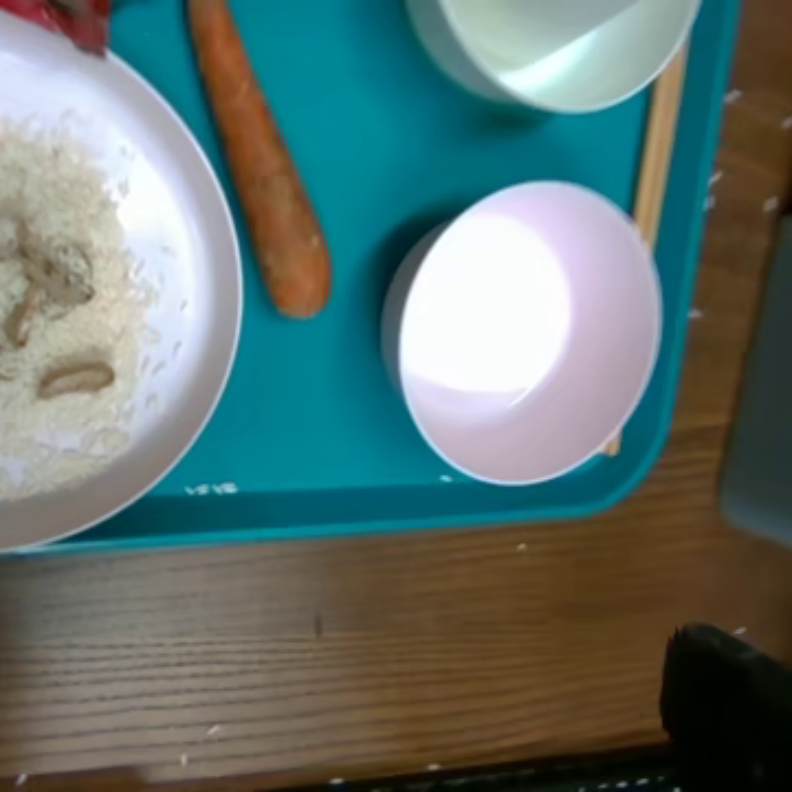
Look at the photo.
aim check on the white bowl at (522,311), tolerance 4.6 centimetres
no
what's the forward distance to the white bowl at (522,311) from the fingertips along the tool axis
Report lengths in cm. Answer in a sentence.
Depth-wise, along the approach, the white bowl at (522,311) lies in front of the fingers by 23.9 centimetres.
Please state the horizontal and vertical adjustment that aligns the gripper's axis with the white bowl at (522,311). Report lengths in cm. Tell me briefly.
It's 9.0 centimetres right and 3.6 centimetres down.
